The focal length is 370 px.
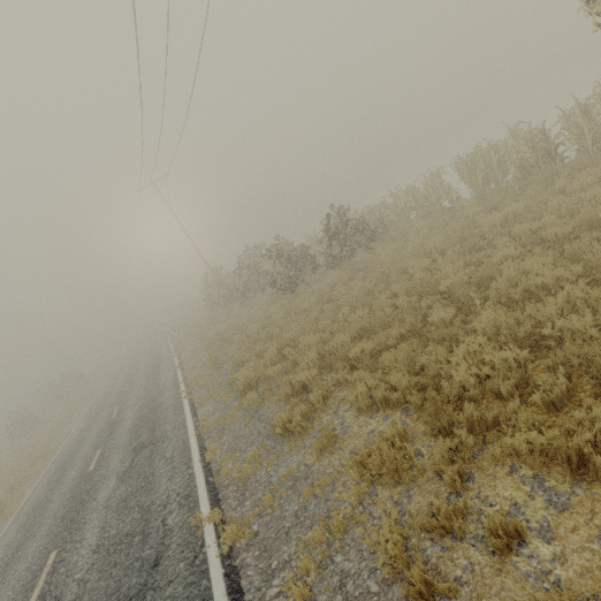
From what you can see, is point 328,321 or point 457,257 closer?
point 457,257

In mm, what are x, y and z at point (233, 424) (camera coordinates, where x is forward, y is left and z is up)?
(9122, 1717, -3160)

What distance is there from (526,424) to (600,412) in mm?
681

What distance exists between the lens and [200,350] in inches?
824

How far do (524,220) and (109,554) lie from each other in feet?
37.8

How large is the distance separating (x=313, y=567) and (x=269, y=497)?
1.70m

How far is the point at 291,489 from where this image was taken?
5608 mm

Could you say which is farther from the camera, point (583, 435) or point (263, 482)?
point (263, 482)

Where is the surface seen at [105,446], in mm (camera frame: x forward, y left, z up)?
(13288, 7306, -5476)

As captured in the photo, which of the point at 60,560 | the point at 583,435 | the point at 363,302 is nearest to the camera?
the point at 583,435

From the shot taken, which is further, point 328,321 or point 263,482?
point 328,321

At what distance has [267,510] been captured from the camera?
537cm

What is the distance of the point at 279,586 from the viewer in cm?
405

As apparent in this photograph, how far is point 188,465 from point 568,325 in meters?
7.62

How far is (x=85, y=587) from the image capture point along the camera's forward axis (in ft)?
19.3

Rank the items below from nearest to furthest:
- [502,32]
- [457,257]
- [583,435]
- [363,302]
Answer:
[583,435] < [457,257] < [363,302] < [502,32]

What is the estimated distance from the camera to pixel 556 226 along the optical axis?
785cm

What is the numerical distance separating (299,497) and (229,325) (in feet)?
55.2

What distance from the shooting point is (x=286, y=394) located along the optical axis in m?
8.26
